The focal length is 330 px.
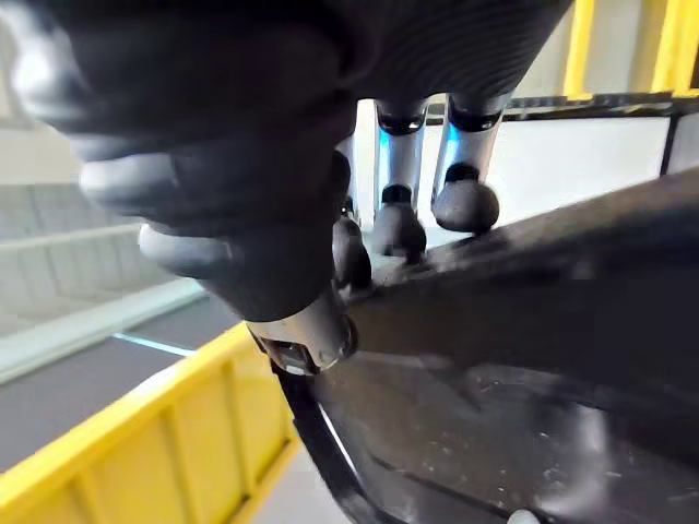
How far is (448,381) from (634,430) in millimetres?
60

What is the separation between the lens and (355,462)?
7.53 inches

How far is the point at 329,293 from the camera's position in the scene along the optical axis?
77 mm

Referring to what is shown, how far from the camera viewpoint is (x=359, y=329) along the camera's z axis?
125 mm

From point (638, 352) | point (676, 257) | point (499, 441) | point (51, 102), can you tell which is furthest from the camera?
point (499, 441)

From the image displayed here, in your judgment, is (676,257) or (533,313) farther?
(533,313)

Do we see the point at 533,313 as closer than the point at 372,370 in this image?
Yes

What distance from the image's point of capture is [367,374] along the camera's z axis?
0.145 meters

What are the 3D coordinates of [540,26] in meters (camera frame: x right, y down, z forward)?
(0.037, -0.046, 0.061)

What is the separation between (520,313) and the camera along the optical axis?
0.109m

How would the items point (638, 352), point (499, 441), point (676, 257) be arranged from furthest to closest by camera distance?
point (499, 441)
point (638, 352)
point (676, 257)

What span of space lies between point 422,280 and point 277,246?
6.3 centimetres

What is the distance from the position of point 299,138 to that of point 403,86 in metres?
0.025

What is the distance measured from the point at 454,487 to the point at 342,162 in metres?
0.169

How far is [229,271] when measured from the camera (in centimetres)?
6.2

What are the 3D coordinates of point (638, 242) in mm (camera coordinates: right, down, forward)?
(68, -7, 75)

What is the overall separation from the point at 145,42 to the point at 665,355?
0.441ft

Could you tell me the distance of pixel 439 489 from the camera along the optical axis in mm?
169

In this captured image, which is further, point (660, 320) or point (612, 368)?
point (612, 368)

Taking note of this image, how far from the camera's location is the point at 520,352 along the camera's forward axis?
4.59 inches

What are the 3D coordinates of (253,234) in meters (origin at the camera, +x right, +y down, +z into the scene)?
(-0.016, -0.007, 0.060)

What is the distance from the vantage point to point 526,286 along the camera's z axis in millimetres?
94
